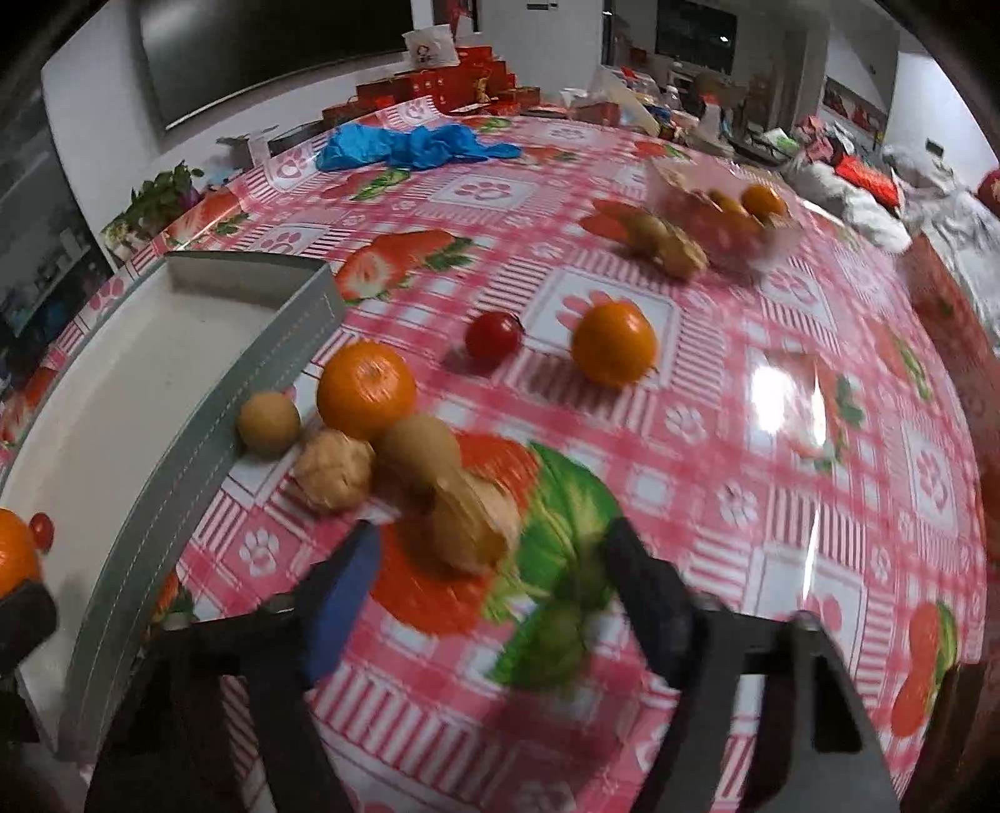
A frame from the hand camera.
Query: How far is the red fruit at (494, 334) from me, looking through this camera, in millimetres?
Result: 152
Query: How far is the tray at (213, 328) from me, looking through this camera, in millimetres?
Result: 190
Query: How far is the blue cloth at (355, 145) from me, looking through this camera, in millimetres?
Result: 333
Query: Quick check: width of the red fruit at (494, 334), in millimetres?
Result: 25
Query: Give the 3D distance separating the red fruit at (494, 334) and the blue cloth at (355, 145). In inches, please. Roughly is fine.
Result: 15
